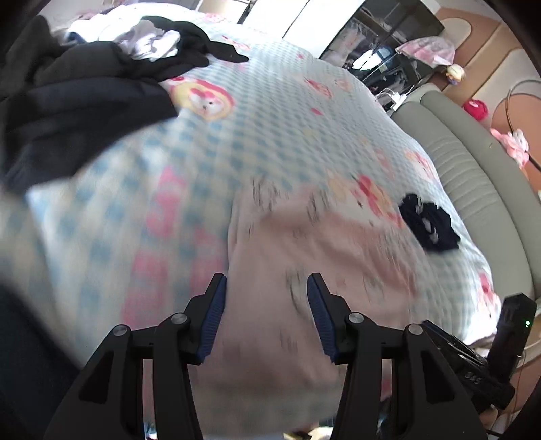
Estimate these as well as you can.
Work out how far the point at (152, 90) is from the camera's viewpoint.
18.4 cm
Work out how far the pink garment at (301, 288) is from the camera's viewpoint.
14.0 cm
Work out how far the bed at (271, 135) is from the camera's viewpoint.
27.4 cm
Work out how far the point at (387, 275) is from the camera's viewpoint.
18.9 cm
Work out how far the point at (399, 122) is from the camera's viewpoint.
107.0 cm
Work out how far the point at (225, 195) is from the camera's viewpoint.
17.5 cm
